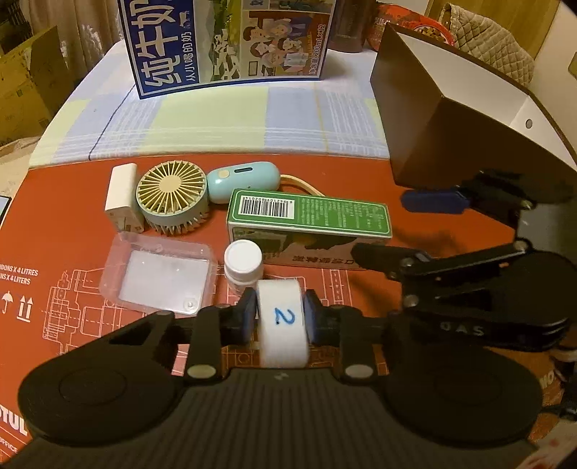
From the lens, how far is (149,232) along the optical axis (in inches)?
8.78

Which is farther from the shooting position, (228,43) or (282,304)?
(228,43)

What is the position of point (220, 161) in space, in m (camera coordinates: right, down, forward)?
(-0.064, -0.072, 0.273)

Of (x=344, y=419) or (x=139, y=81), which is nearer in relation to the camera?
(x=344, y=419)

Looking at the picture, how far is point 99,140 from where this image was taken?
27.6cm

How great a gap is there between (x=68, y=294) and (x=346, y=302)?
24.6 centimetres

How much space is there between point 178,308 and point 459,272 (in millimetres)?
187

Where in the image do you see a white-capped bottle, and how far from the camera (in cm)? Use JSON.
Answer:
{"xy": [242, 262], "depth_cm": 16.8}

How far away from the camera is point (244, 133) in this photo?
294mm

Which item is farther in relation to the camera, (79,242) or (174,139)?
(174,139)

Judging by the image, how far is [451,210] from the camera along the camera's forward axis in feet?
0.54

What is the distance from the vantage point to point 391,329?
0.269 feet

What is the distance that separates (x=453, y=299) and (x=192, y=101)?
1.181 feet

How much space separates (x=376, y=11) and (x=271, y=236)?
1.853 ft

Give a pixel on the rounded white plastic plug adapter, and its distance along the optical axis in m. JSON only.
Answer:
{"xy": [281, 323], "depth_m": 0.129}

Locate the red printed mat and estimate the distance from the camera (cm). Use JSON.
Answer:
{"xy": [72, 253], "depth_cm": 20.3}

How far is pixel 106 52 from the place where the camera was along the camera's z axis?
1.06 m

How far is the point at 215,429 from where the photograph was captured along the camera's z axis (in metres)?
0.04

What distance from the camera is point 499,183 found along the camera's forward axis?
141 millimetres

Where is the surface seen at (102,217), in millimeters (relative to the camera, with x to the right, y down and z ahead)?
(-178, -13, 226)
